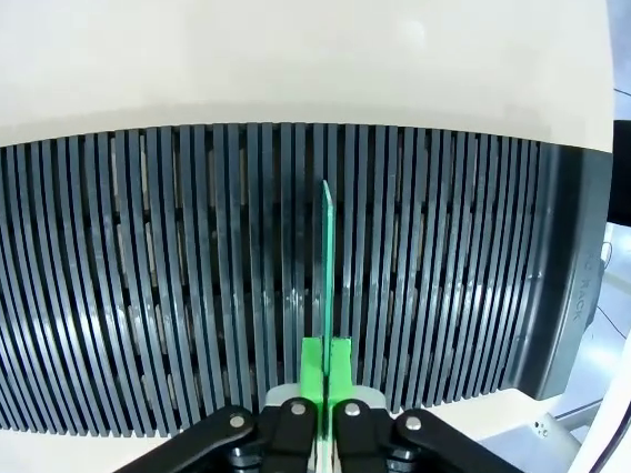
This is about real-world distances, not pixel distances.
distance the spot at (473,270) to the spot at (29,464) = 35.9 centimetres
z offset the spot at (29,464) from the spot at (140,4) = 4.5 centimetres
farthest of the spot at (122,46) and the spot at (406,360) = The spot at (406,360)
relative depth the spot at (473,270) wrt the spot at (66,232) = 5.1 centimetres
